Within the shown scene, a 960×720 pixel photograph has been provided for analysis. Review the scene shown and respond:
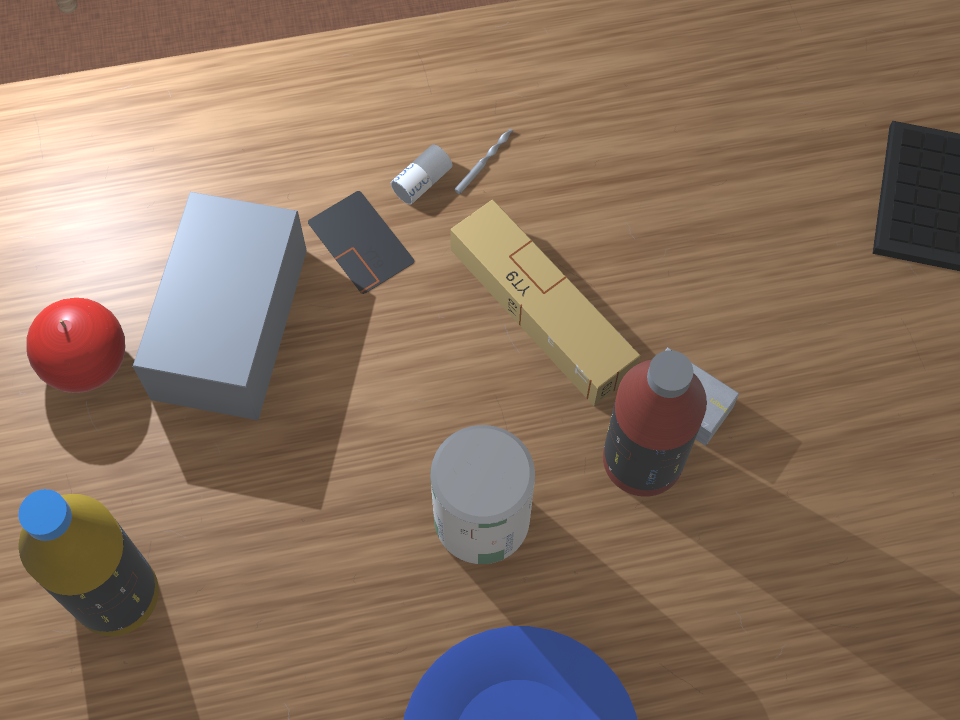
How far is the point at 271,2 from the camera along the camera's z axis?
2.146m

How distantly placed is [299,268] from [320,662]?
32.8cm

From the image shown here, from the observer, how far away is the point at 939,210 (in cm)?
119.5

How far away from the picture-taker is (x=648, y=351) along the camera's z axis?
45.49 inches

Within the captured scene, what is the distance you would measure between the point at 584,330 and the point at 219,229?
301 millimetres

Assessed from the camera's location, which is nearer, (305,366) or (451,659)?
(451,659)

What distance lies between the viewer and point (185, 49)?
6.922 ft

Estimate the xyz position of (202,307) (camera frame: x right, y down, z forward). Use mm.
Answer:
(-215, -41, 1094)

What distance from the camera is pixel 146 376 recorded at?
3.568 ft

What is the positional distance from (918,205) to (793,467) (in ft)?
0.858

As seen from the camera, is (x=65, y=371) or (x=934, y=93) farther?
(x=934, y=93)

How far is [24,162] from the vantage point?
1226 mm

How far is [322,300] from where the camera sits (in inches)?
46.18

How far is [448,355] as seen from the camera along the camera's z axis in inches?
45.39

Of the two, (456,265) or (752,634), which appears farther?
(456,265)

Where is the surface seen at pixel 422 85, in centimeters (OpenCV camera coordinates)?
(-5.1, -24.5, 126.1)

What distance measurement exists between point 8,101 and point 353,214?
1.084 ft
